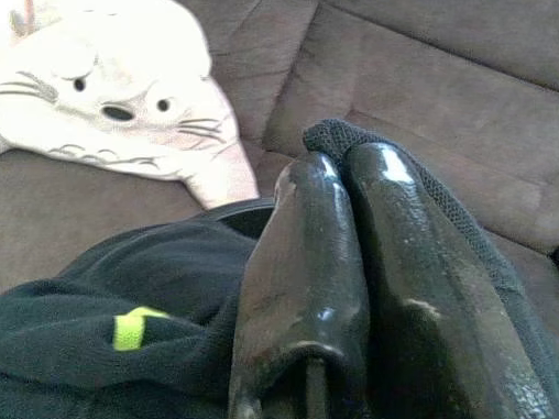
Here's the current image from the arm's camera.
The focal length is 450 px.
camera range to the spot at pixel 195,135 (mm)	698
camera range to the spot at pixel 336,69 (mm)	902
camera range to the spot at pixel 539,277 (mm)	865
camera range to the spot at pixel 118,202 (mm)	684
